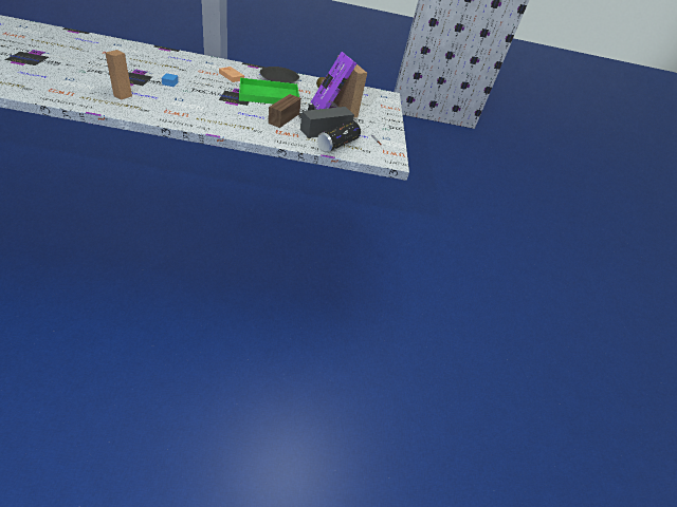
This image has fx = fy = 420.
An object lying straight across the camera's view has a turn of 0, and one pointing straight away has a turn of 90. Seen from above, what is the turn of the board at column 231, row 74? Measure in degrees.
45
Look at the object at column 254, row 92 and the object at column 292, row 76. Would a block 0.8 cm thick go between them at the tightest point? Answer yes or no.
Yes
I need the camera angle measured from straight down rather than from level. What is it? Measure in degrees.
47
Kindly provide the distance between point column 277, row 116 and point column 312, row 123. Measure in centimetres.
10.4
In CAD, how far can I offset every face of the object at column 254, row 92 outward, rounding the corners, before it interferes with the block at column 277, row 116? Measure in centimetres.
3.1
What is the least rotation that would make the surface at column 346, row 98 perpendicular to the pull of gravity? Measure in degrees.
90
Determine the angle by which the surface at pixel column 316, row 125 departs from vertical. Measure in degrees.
0
